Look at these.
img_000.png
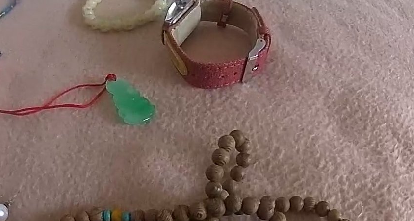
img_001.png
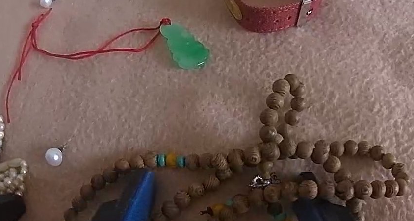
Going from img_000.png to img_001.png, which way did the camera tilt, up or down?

down

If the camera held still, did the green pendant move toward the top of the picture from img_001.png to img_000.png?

no

